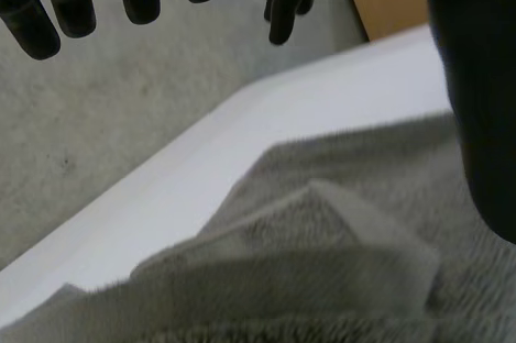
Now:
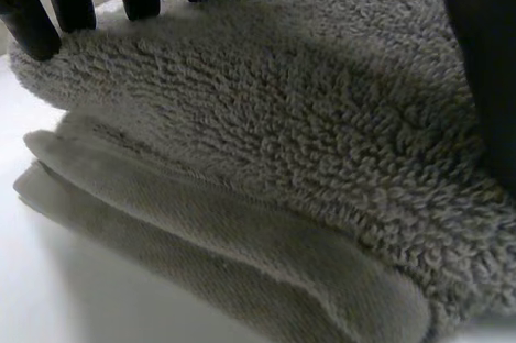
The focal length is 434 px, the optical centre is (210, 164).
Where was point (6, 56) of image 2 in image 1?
out of view
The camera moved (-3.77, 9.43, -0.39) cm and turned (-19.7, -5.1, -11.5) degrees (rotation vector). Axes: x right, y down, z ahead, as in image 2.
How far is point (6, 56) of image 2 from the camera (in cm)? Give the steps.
Match in image 1: out of view, so can't triangulate
Estimated depth: about 58.8 cm
